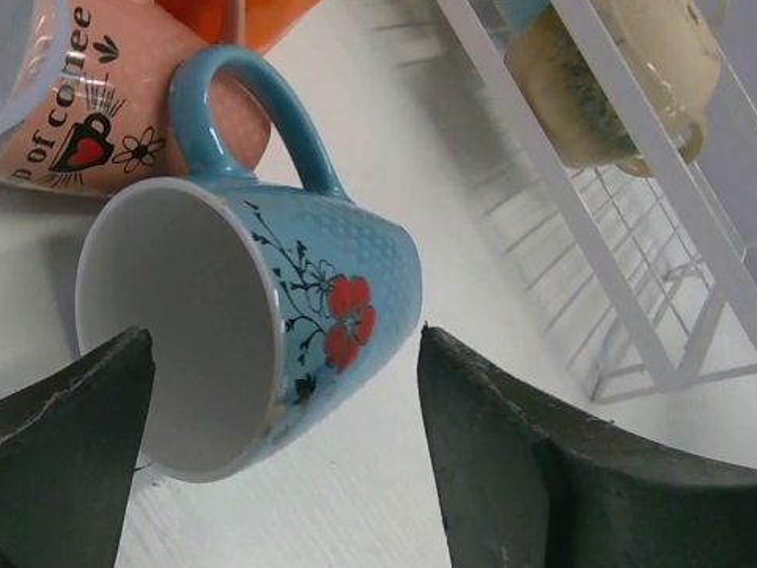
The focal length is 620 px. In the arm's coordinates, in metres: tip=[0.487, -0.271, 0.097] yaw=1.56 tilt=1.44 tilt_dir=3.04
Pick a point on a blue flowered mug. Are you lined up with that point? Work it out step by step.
Blue flowered mug: pixel (274, 295)
Spot straight below the gripper: (287, 340)
Offset right in the picture ≈ -0.012 m
Offset up in the picture ≈ 0.005 m
Picture right, in the arm's axes = (cos(yaw), sin(yaw)) = (cos(1.56), sin(1.56)) = (0.011, 1.000)
Picture up, in the arm's axes = (-sin(yaw), cos(yaw)) = (-1.000, 0.011)
Move = offset right × picture right + offset up × picture up = -0.012 × (0.011, 1.000) + 0.005 × (-1.000, 0.011) = (-0.005, -0.012) m
Target = tip + move = (0.487, -0.271) + (-0.005, -0.012) = (0.482, -0.283) m
Distance to move = √((-0.005)² + (-0.012)²) = 0.013 m
Lined up (within 0.02 m)? 0.013 < 0.02, so yes
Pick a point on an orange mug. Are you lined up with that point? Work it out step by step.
Orange mug: pixel (95, 137)
Spot straight below the gripper: (287, 340)
Offset right in the picture ≈ -0.051 m
Offset up in the picture ≈ 0.052 m
Picture right, in the arm's axes = (cos(yaw), sin(yaw)) = (cos(1.56), sin(1.56)) = (0.011, 1.000)
Picture up, in the arm's axes = (-sin(yaw), cos(yaw)) = (-1.000, 0.011)
Move = offset right × picture right + offset up × picture up = -0.051 × (0.011, 1.000) + 0.052 × (-1.000, 0.011) = (-0.053, -0.050) m
Target = tip + move = (0.487, -0.271) + (-0.053, -0.050) = (0.434, -0.321) m
Distance to move = √((-0.053)² + (-0.050)²) = 0.073 m
Lined up (within 0.02 m)? 0.073 ≥ 0.02, so no
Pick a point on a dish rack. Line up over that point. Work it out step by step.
Dish rack: pixel (655, 337)
Spot straight below the gripper: (287, 340)
Offset right in the picture ≈ 0.267 m
Offset up in the picture ≈ 0.081 m
Picture right, in the arm's axes = (cos(yaw), sin(yaw)) = (cos(1.56), sin(1.56)) = (0.011, 1.000)
Picture up, in the arm's axes = (-sin(yaw), cos(yaw)) = (-1.000, 0.011)
Move = offset right × picture right + offset up × picture up = 0.267 × (0.011, 1.000) + 0.081 × (-1.000, 0.011) = (-0.078, 0.268) m
Target = tip + move = (0.487, -0.271) + (-0.078, 0.268) = (0.409, -0.003) m
Distance to move = √((-0.078)² + 0.268²) = 0.279 m
Already lined up (within 0.02 m)? 0.279 ≥ 0.02, so no
